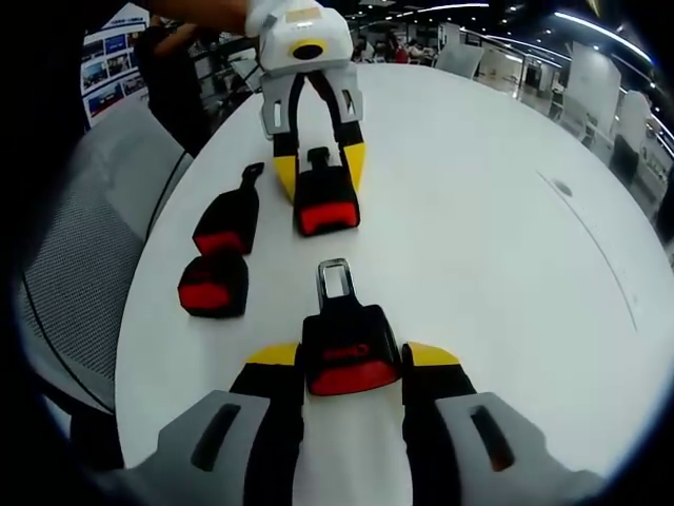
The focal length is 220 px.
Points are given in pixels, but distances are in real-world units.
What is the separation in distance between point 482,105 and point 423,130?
15.08 inches

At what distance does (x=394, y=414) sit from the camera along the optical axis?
3.90 inches

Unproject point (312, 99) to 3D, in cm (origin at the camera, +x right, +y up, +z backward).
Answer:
(-9.0, 42.2, -52.4)

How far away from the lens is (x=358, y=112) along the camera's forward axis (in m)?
0.18

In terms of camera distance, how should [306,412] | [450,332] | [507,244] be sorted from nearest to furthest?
1. [306,412]
2. [450,332]
3. [507,244]

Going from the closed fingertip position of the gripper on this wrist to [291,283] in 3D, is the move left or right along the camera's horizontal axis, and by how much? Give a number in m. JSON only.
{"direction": "left", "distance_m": 0.043}

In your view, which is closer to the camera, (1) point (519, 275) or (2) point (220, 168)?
(1) point (519, 275)

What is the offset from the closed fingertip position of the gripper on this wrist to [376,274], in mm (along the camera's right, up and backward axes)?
(20, 43, -36)

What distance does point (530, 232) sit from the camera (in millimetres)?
175

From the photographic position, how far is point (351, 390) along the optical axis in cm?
9.5

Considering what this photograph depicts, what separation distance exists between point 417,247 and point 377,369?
106 millimetres

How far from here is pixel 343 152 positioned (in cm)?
19.8

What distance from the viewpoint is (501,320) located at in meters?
0.13

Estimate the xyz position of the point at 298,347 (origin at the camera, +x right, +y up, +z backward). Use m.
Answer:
(-0.023, -0.049, -0.102)

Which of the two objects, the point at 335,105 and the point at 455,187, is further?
the point at 455,187

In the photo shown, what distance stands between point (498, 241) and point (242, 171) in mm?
324

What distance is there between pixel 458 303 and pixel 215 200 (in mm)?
234

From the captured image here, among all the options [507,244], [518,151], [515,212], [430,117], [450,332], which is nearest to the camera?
[450,332]

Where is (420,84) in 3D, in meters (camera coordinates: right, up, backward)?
(0.270, 0.576, -0.593)

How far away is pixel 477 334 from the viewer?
0.405 ft

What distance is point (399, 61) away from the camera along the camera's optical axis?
293.3 cm

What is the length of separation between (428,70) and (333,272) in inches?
51.80

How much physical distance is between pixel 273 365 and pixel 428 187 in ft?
0.72

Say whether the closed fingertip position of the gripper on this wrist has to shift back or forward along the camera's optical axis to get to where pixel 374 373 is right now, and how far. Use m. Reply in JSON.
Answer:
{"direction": "back", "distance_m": 0.028}

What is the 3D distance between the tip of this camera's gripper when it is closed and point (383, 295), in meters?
0.04

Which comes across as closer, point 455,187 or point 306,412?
point 306,412

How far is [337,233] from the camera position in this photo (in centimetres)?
19.0
